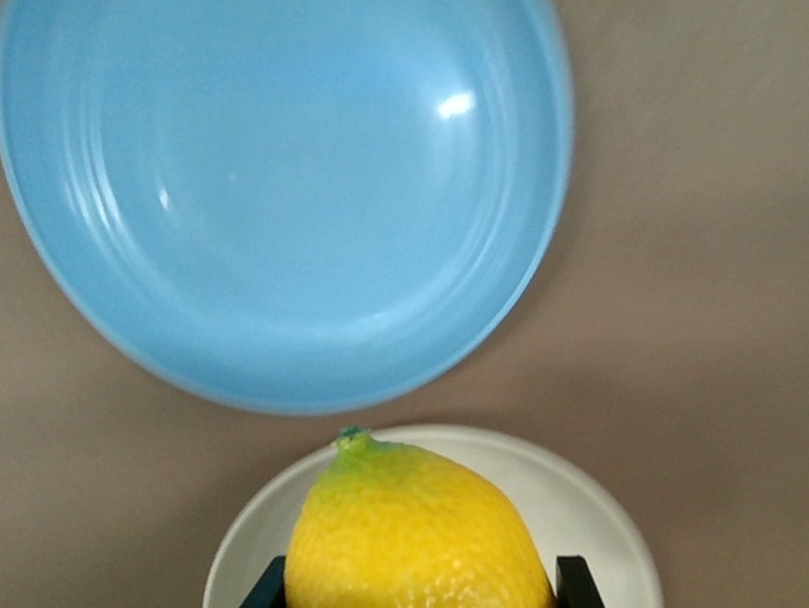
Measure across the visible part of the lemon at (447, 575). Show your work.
Real size ~ 5.8 cm
Opposite edges: (286, 575), (545, 575)
Size in the image = 545 - 286 = 259 px
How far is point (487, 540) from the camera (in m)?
0.126
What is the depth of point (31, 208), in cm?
20.6
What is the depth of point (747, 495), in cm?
26.3
